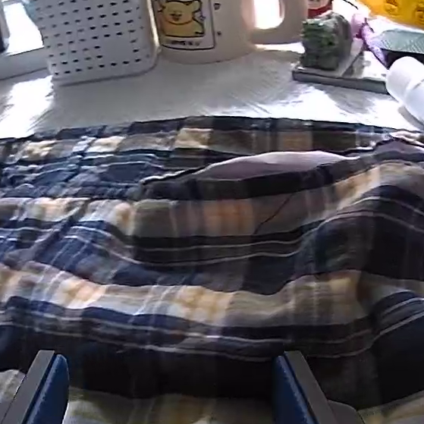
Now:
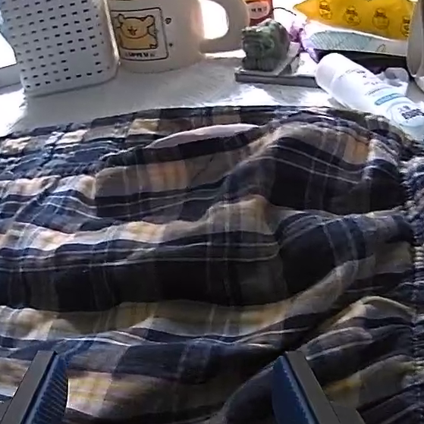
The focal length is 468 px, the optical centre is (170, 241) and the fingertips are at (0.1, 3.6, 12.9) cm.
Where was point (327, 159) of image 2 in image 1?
out of view
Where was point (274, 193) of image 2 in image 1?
[369, 261]
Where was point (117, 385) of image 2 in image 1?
out of view
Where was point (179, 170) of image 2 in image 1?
[243, 211]
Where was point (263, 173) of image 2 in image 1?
[360, 237]
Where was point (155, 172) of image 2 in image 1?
[212, 211]
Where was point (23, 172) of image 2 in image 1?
[46, 187]
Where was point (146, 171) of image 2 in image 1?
[201, 209]
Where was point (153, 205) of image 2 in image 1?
[208, 255]
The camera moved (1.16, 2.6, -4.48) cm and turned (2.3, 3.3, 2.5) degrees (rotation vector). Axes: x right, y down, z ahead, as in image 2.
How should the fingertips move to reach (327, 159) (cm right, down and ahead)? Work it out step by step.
In image 1: out of view, so can't triangulate
Depth by eye: about 18.4 cm
Right of the camera: about 6.5 cm
Down from the camera: about -3.4 cm
Offset = (right, down, depth) - fingertips = (6.5, -3.4, 18.4) - (0.1, 3.6, 12.9) = (6.4, -7.0, 5.5) cm
Between the fingers? no
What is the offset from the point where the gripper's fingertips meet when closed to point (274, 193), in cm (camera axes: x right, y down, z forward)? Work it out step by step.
In image 1: (369, 261)
Lens distortion: large, but it has little effect on this depth
With the camera's turn undone = (369, 261) rotated by (-2.3, -3.3, -2.5) degrees = (339, 271)
Shift in y = 271 - 193 = 78 px
Pixels from centre = 271 - 241 = 30 px
Depth = (focal length * move down - pixels from centre * move ahead) / shift = (468 * 2.6 - 30 * (-4.48)) / 78 = (1216.8 - (-134.4)) / 78 = 1351.2 / 78 = 17.3 cm
Right of the camera = (x - centre x) * depth / focal length = (274 - 170) * 17.3 / 468 = 3.8 cm
Down from the camera = (y - centre y) * depth / focal length = (193 - 241) * 17.3 / 468 = -1.8 cm
Offset = (right, down, depth) - fingertips = (3.8, -1.8, 17.3) - (0.1, 3.6, 12.9) = (3.7, -5.4, 4.4) cm
Between the fingers? no
